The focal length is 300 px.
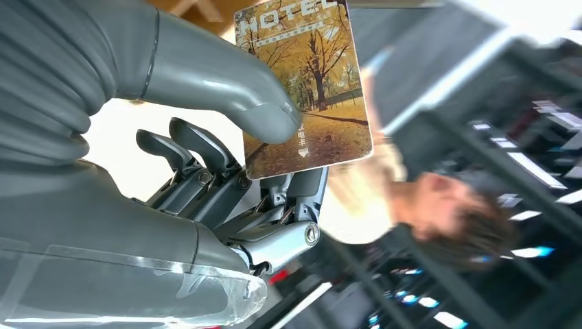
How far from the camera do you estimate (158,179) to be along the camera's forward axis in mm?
523
